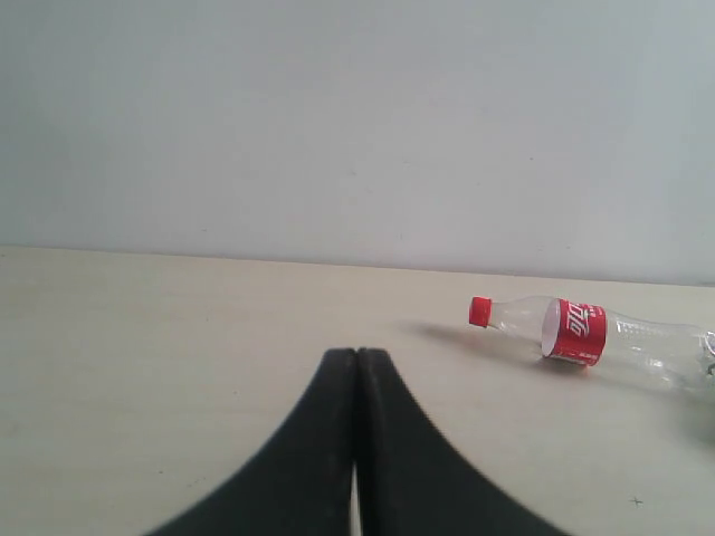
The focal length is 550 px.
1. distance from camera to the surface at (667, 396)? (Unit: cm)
Maybe 51.1 centimetres.
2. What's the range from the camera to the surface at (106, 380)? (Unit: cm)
Roughly 44.7 centimetres.
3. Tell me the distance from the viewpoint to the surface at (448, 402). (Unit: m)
Its depth is about 0.462 metres.
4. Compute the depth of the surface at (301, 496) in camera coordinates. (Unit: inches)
About 2.6 inches.
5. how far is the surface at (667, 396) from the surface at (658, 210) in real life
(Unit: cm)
About 34.3 centimetres apart.
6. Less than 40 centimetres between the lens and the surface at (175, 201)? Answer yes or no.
No
